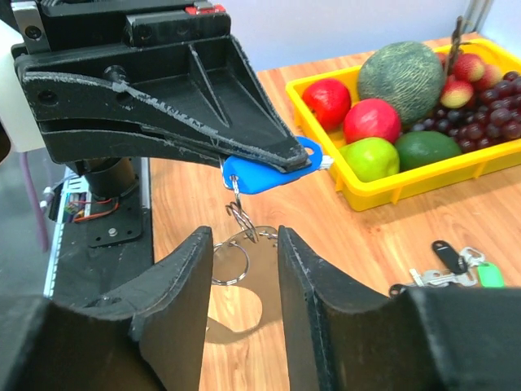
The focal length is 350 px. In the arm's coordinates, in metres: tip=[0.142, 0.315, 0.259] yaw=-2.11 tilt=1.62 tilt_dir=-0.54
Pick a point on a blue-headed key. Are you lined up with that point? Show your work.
Blue-headed key: pixel (258, 178)
Spot straight below the gripper: (255, 388)
Error right in the picture ≈ 0.012 m
Error up in the picture ≈ 0.017 m
Picture right, in the arm's axes = (cos(yaw), sin(yaw)) = (cos(-2.11), sin(-2.11)) = (-0.513, -0.858)
Picture up, in the arm's axes = (-sin(yaw), cos(yaw)) = (0.858, -0.513)
Move = error right × picture right + error up × picture up = 0.012 × (-0.513, -0.858) + 0.017 × (0.858, -0.513) = (0.008, -0.019) m
Target = tip + move = (0.142, 0.315) + (0.008, -0.019) = (0.150, 0.296) m
Length of the move = √(0.008² + (-0.019)²) = 0.021 m
Lined up (within 0.02 m)? 0.021 ≥ 0.02, so no
